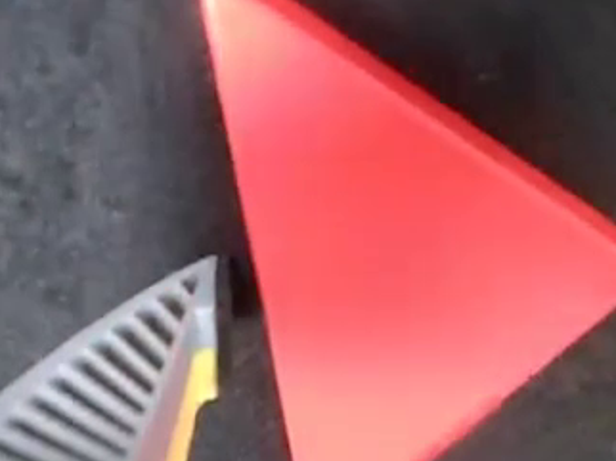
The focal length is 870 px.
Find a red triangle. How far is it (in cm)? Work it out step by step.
Position in the image: (385, 222)
Endpoints: (251, 246), (557, 184)
Span in the image = sqrt((557 - 251)**2 + (246 - 184)**2) = 312 px
Actual span ~ 3.6 cm
Distance = focal length * actual span / span in the image = 870 * 3.6 / 312 = 10.0 cm
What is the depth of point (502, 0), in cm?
8.8
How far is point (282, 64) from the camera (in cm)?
9.0
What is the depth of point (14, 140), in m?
0.095
